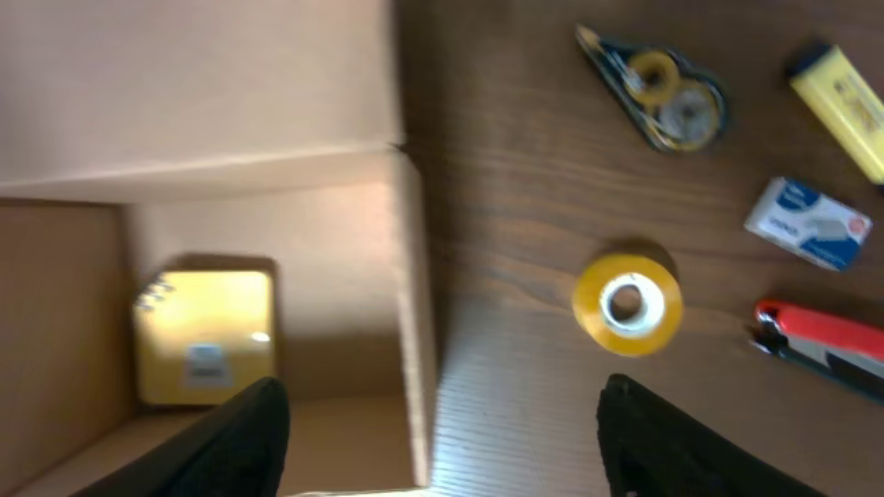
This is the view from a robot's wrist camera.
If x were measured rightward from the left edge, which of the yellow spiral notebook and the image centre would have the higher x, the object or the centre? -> the centre
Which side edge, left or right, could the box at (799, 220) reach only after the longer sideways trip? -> left
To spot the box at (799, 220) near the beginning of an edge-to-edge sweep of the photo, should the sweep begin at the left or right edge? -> right
